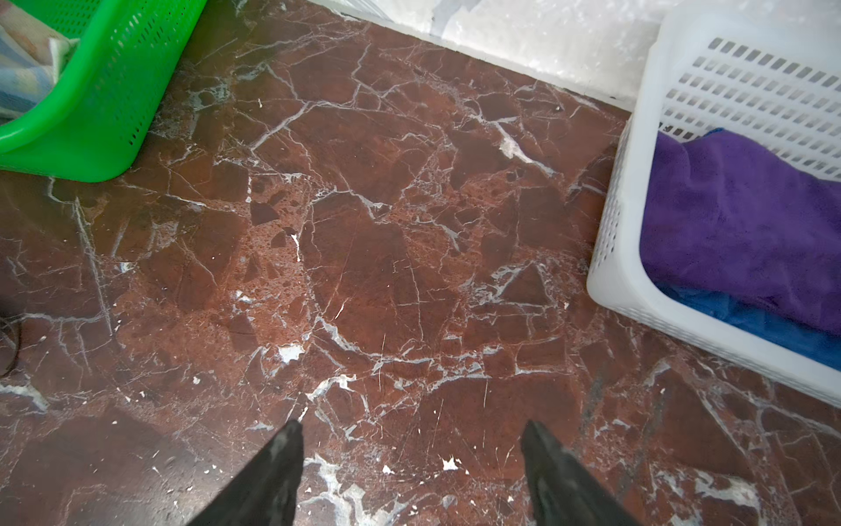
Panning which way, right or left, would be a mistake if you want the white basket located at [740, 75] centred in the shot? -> Left
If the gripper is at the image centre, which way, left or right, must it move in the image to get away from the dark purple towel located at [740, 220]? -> Left
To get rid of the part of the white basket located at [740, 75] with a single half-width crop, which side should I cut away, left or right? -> Right
